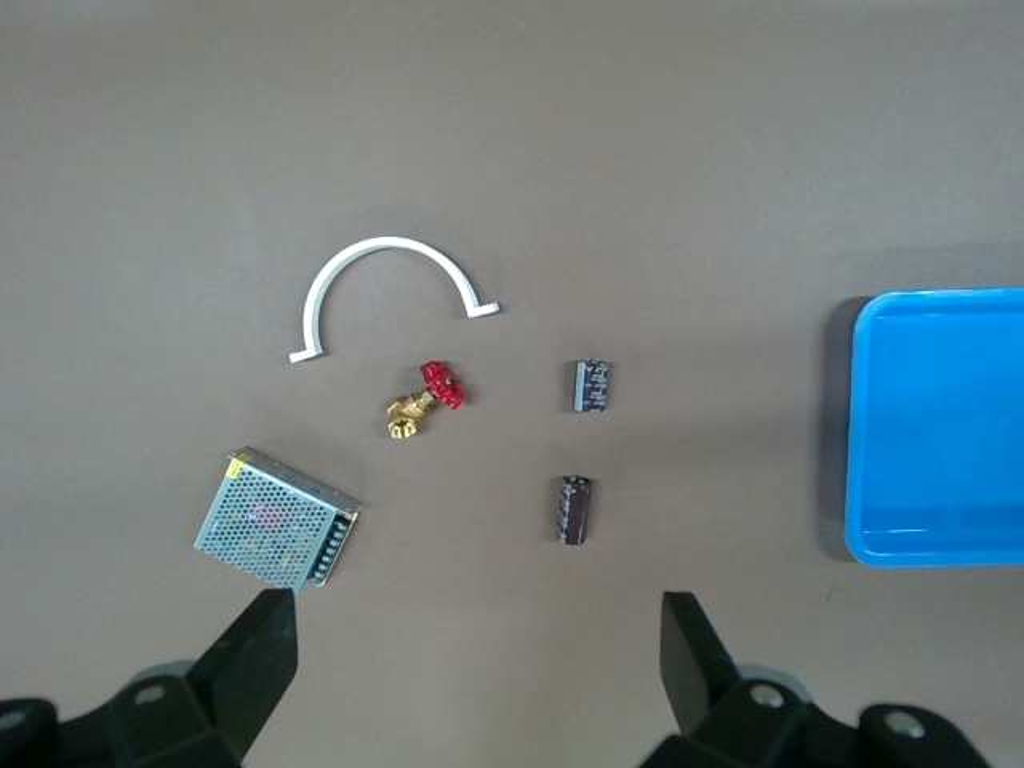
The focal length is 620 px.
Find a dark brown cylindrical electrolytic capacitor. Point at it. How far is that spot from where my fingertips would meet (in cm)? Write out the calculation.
Where the fingertips would meet: pixel (478, 625), depth ≈ 16.4 cm
Dark brown cylindrical electrolytic capacitor: pixel (573, 508), depth ≈ 59.2 cm
Forward = object depth - fingertip depth = 59.2 - 16.4 = 42.8 cm
Right of the fingertips ≈ 6.4 cm
Down from the fingertips ≈ 4.9 cm
Distance = √(forward² + right² + down²) = √(42.8² + 6.4² + 4.9²) = 43.6 cm
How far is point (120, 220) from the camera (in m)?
0.586
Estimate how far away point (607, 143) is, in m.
0.574
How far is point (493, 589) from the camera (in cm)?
63.4
